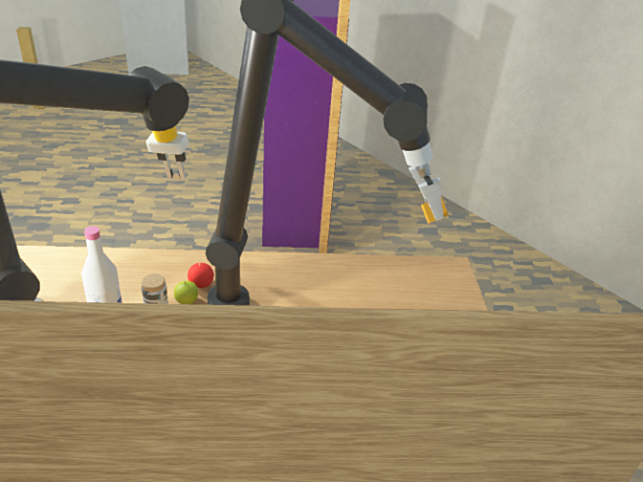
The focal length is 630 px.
Operator: Range to the spot at pixel x=216, y=265? Round it.
Robot: approximately 1.5 meters
Operator: How far from the camera would you say the spot at pixel x=304, y=31 is? Round it.
Robot: approximately 1.1 meters
Operator: Of the two, the spot at pixel x=146, y=295 and the spot at pixel x=159, y=468, which is closest to the camera?
Robot: the spot at pixel x=159, y=468
Operator: Say the depth of the jar near x=154, y=289. Round it.
Robot: approximately 1.5 meters
Operator: In three-dimensional space, how far apart are the spot at pixel x=159, y=468 and the jar near x=154, y=289? Round it.
Robot: approximately 0.6 meters
Operator: How far is the spot at pixel x=452, y=308 from the spot at pixel x=306, y=50? Round it.
Robot: approximately 0.8 meters
